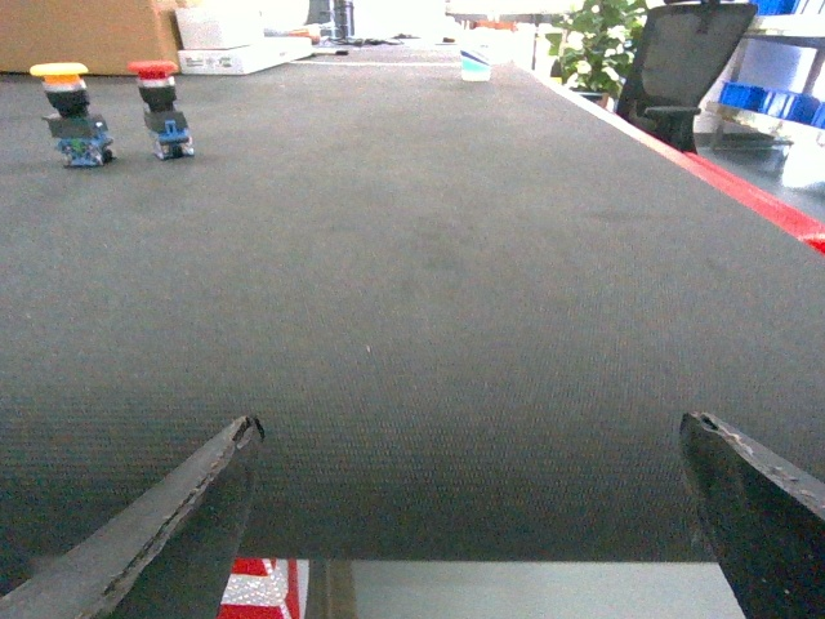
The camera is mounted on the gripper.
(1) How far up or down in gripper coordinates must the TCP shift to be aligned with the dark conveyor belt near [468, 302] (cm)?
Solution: Down 4.9 centimeters.
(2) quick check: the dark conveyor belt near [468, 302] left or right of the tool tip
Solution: Right.
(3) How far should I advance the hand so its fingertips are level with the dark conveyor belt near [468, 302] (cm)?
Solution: 14.7 centimeters.
